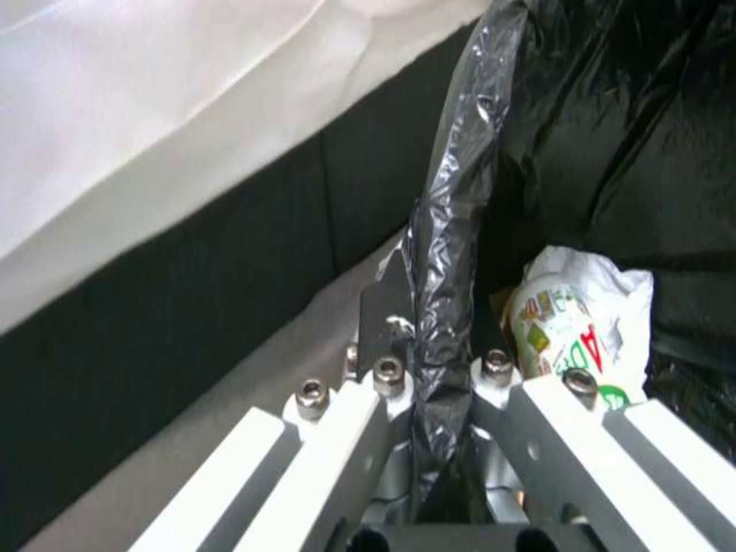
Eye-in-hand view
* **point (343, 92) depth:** 7.5 inches.
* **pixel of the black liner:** (452, 231)
